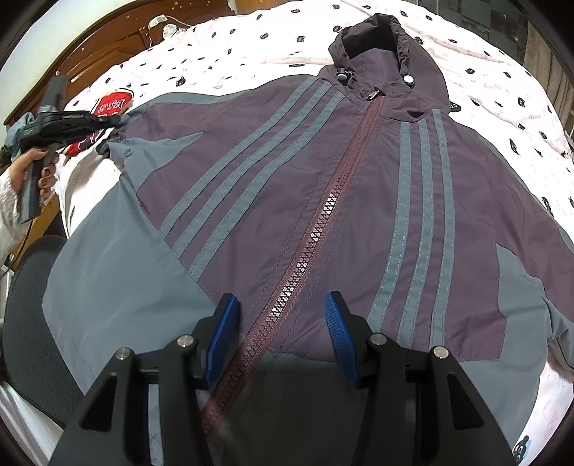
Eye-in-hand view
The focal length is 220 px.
Q1. Which is the far one, the point at 184,326 or the point at 188,66? Tell me briefly.
A1. the point at 188,66

Q2. Tell me: the point at 291,187 or the point at 254,286, which is nearer the camera? Tell me briefly.
A2. Going with the point at 254,286.

Q3. Which is closer to where the photo was taken from, the point at 330,303 or the point at 438,124? Answer in a sentence.
A3. Pretty sure it's the point at 330,303.

Q4. Depth reading at the point at 324,55? A rough figure will do. Answer in a sentence.
A4. It's about 40 centimeters away.

